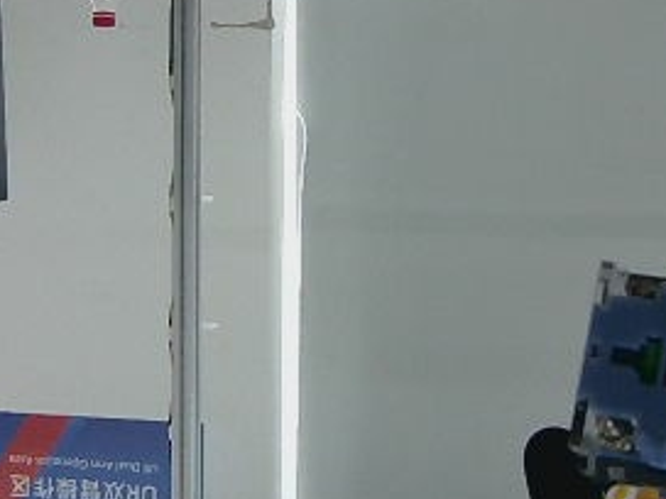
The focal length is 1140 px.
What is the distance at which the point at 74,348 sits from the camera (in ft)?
9.397

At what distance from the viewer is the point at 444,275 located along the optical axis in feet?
8.653

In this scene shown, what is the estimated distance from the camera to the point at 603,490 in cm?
37.2

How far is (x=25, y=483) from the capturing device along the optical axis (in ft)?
9.592

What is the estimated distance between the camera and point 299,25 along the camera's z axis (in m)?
2.661

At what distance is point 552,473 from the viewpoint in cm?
39.1

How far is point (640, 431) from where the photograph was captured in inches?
11.18

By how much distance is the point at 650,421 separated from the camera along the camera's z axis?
11.16 inches

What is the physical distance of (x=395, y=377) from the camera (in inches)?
105.79
